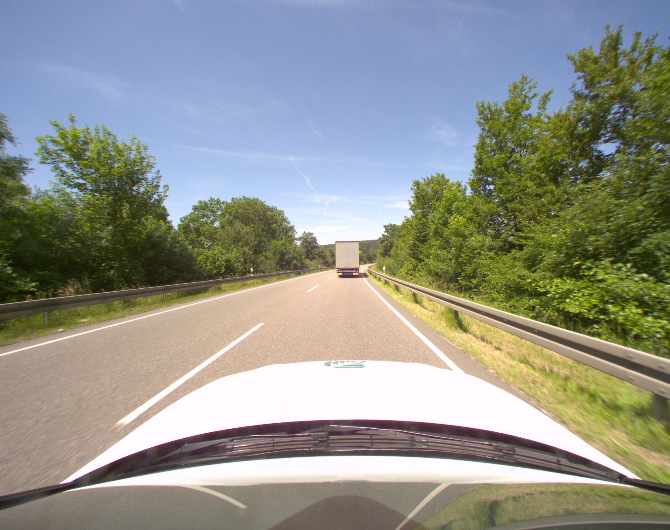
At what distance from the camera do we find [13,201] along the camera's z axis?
9.70 m

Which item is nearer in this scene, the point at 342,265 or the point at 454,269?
the point at 454,269

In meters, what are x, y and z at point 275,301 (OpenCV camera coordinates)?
(-2.48, 1.51, 10.83)

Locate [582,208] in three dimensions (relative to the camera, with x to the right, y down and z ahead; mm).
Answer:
(6003, -1339, 6054)

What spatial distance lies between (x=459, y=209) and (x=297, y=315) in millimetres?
10787

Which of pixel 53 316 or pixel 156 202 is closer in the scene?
pixel 53 316

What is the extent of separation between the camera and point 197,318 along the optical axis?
25.0 feet

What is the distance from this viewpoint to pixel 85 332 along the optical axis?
6041mm

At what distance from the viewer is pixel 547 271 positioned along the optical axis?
6730 mm

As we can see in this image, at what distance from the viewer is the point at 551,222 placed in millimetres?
6826

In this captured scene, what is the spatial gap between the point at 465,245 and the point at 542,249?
493 cm

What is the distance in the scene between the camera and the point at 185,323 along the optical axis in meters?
6.96

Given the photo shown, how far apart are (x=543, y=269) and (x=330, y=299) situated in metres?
7.50

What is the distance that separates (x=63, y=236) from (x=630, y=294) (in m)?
16.8

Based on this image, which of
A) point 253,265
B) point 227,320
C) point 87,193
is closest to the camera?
point 227,320

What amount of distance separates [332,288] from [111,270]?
40.2ft

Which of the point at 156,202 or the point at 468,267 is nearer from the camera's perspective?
the point at 468,267

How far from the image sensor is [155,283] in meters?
14.7

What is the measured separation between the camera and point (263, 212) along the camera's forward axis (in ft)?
139

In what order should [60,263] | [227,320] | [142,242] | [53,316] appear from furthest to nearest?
[142,242]
[60,263]
[53,316]
[227,320]

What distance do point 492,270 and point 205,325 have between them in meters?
9.49

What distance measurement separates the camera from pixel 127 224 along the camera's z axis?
40.0 ft

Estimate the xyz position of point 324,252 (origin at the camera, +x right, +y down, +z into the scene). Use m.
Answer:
(-2.87, -3.65, 75.70)
